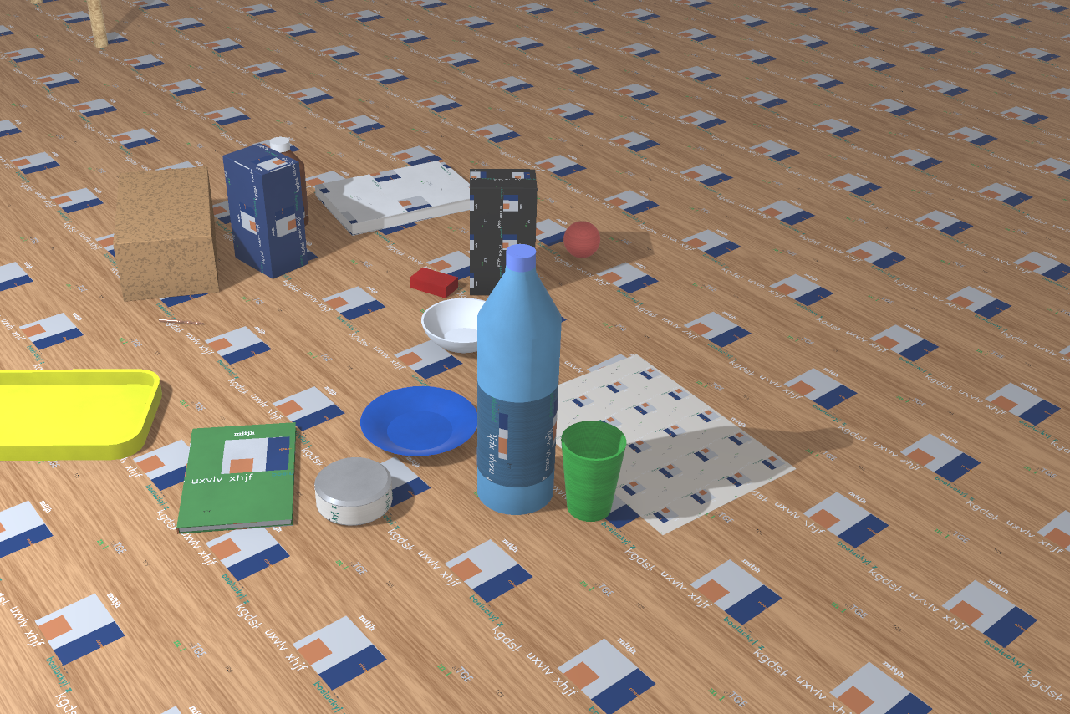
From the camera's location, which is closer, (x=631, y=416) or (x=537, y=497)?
(x=537, y=497)

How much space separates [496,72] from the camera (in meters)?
2.506

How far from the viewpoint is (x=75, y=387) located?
150.1 centimetres

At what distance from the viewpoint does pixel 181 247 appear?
1.662 meters

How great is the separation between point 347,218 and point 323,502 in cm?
69.5

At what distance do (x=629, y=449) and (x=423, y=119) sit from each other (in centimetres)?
106.9

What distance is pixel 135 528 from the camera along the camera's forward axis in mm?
1289

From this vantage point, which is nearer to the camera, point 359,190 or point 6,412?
point 6,412

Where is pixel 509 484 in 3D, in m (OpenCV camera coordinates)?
(-0.028, 0.140, 1.302)

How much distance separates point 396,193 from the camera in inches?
76.98

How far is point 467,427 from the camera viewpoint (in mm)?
1435

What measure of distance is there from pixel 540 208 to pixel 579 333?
0.390 metres

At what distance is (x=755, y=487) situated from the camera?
137.9 cm

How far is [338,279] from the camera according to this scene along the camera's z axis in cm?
175.5

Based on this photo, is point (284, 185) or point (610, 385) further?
point (284, 185)

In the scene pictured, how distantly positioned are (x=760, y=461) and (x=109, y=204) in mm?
1160

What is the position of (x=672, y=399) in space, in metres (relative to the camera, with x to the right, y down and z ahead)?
(0.177, 0.054, 1.522)
